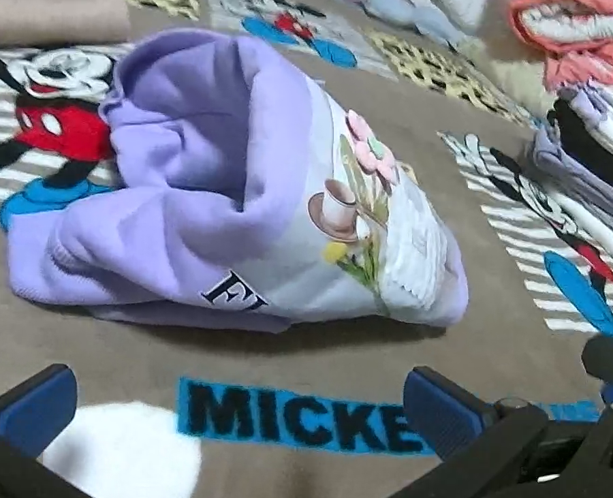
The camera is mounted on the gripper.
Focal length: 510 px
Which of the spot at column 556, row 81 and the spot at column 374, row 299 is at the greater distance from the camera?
The spot at column 556, row 81.
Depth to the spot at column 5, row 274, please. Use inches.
9.4 inches.
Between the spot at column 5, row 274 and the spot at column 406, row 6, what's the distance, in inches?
45.2 inches.
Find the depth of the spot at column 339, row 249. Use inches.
8.9 inches.
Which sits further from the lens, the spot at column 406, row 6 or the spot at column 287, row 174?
The spot at column 406, row 6.
